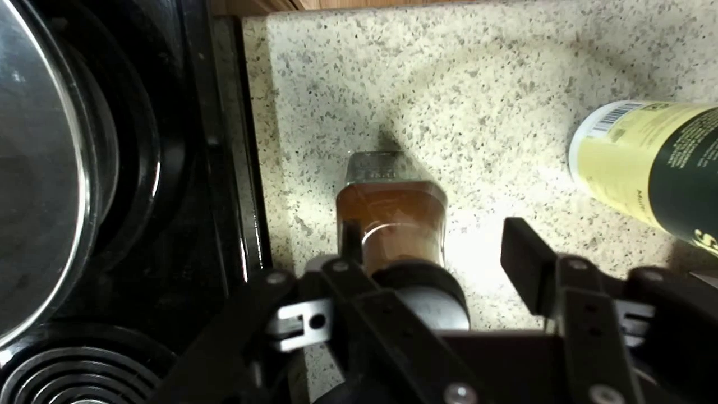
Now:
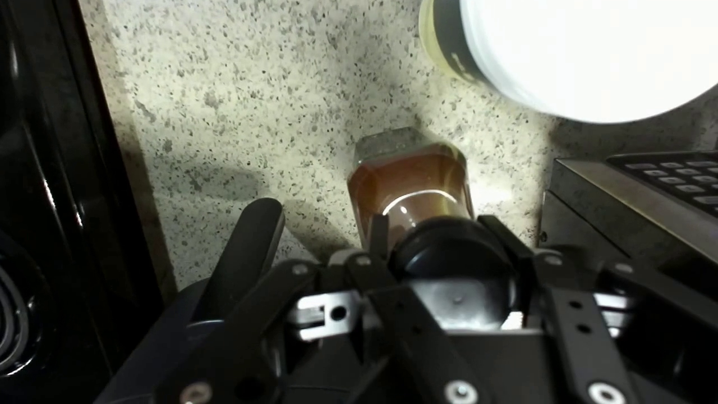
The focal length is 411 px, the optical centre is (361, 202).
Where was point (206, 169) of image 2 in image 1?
hidden
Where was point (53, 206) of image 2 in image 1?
hidden
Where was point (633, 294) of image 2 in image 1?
on the gripper
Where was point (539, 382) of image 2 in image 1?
on the gripper
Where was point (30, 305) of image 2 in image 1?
out of view
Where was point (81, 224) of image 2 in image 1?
hidden
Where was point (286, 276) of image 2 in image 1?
on the gripper
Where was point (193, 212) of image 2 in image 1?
hidden
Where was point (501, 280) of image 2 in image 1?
on the gripper
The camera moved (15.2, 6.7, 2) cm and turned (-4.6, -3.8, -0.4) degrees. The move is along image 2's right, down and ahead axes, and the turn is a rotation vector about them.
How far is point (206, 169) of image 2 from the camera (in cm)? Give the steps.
In image 1: hidden, so can't triangulate
Estimated depth: about 35.6 cm
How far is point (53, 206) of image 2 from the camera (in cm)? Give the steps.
In image 1: hidden, so can't triangulate
Estimated depth: about 30.9 cm
